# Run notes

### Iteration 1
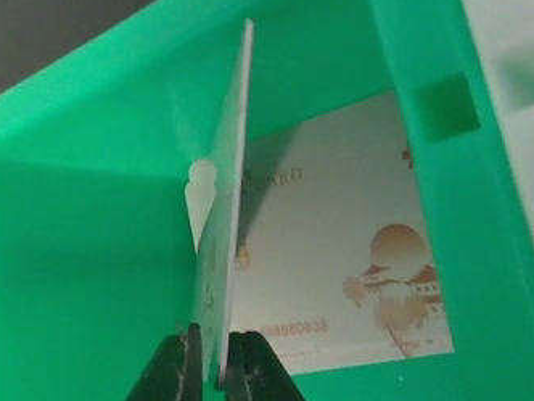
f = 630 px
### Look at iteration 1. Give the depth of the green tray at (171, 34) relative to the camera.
10.1cm


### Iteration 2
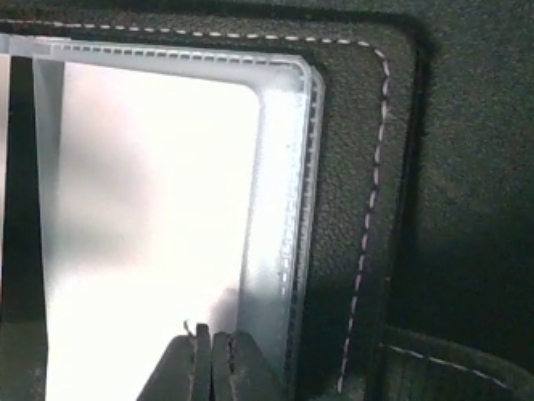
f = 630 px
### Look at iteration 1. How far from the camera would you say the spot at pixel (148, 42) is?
10.4cm

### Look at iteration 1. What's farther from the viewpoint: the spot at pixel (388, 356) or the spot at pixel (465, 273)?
the spot at pixel (388, 356)


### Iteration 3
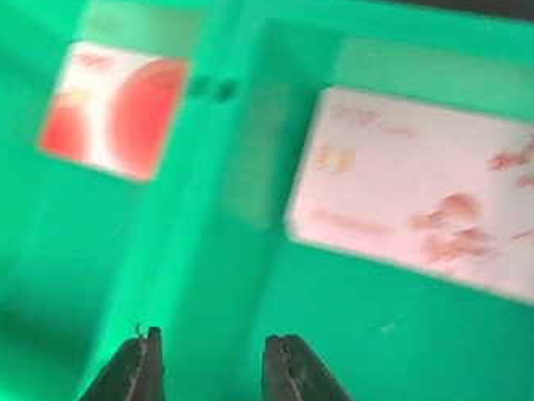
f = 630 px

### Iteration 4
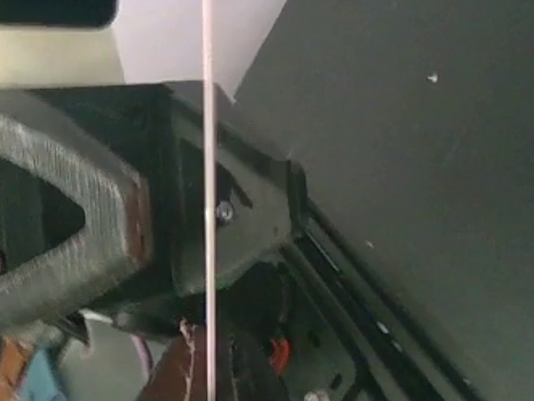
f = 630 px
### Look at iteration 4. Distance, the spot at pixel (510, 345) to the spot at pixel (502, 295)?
2.5cm

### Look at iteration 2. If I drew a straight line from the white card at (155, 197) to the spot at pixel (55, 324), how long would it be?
3.2cm


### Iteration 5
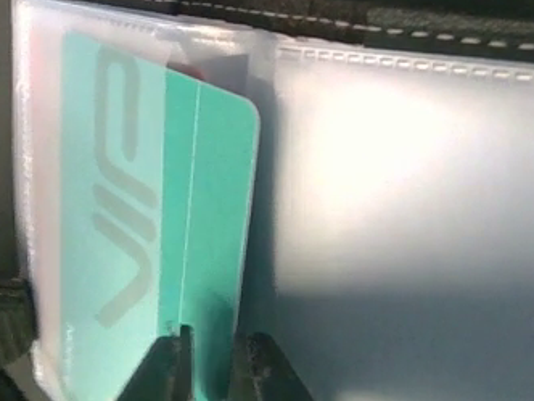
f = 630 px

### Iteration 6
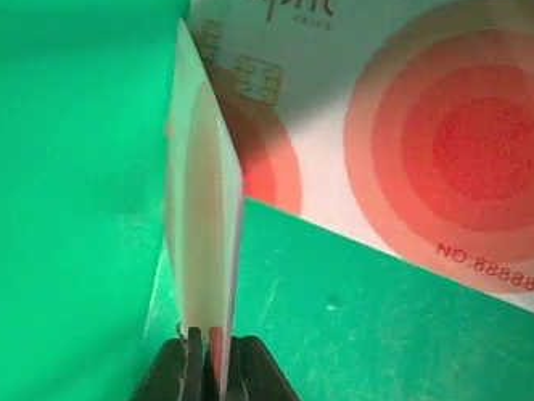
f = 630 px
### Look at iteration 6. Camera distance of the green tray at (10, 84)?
10.3cm

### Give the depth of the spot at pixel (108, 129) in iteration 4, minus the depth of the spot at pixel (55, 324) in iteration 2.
7.6cm

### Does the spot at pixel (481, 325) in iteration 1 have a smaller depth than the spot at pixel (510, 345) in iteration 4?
yes

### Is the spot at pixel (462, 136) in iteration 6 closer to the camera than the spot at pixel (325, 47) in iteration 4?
yes

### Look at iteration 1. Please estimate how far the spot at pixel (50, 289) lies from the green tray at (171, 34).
7.3cm

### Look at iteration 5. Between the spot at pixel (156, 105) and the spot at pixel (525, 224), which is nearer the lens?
the spot at pixel (525, 224)

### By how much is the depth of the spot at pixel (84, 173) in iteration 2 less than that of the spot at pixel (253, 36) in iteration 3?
8.4cm

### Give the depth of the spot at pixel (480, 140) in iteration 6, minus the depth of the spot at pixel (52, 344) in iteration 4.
-68.8cm

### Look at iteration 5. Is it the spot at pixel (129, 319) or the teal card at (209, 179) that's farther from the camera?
the spot at pixel (129, 319)

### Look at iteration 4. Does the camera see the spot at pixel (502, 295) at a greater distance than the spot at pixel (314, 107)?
no

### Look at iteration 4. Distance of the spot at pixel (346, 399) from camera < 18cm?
no

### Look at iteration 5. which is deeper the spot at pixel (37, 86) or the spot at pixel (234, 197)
the spot at pixel (37, 86)

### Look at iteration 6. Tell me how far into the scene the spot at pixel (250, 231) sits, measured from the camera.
16.0cm

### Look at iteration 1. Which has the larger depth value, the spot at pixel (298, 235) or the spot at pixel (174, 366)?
the spot at pixel (298, 235)

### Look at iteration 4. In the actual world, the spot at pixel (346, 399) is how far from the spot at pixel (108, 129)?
25.6cm

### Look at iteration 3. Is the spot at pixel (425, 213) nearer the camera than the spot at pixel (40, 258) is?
yes

